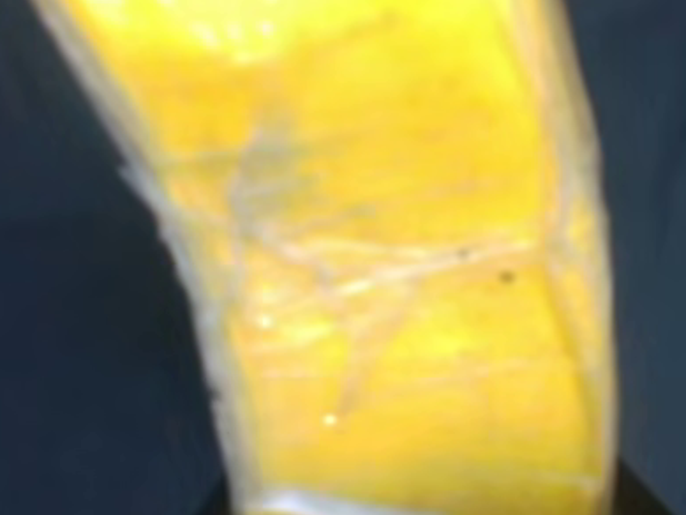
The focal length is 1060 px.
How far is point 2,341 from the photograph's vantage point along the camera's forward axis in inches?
12.64

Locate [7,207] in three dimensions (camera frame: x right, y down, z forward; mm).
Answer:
(-97, -15, 311)

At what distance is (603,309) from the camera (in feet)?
1.02

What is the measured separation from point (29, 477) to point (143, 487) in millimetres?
35

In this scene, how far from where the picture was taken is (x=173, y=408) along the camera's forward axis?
1.075 ft

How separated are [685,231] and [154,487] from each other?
0.593 feet

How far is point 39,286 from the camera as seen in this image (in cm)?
31.7

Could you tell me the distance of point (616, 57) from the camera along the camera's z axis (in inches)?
11.99

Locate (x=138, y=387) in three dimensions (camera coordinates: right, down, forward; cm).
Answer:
(-6.2, 3.9, 32.6)

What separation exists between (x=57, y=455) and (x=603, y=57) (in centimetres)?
20.3

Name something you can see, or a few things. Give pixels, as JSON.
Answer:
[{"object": "banana", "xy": [376, 256]}]

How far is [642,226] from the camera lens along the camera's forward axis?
0.32 m

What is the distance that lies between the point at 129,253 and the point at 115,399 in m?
0.05

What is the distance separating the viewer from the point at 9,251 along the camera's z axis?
0.31 metres

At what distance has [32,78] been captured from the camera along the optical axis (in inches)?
11.93
